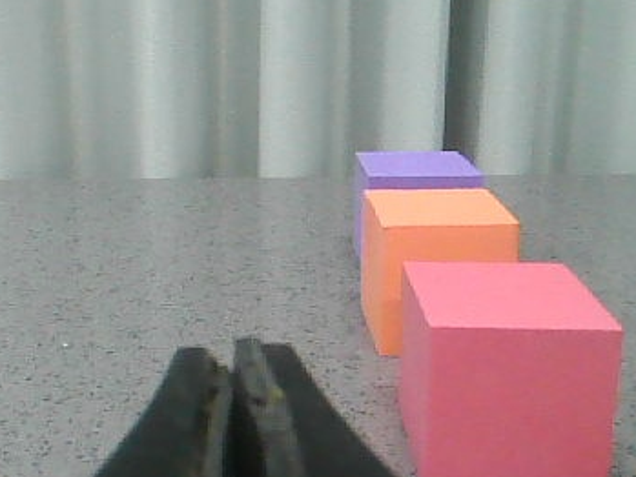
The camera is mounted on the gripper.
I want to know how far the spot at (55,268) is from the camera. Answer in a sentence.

The camera is separated from the spot at (55,268) by 19.9 inches.

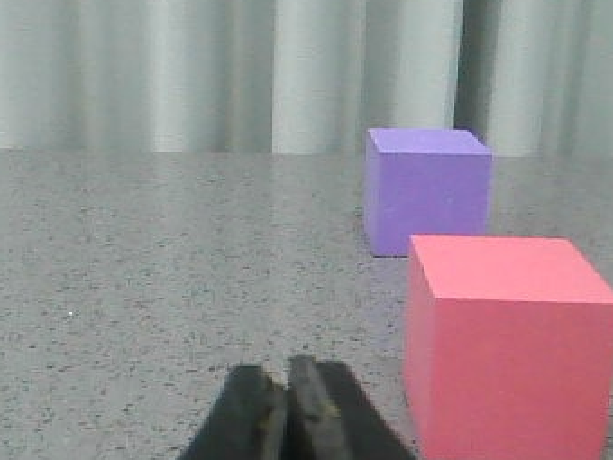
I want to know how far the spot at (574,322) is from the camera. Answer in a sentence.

The camera is separated from the spot at (574,322) by 11.2 inches.

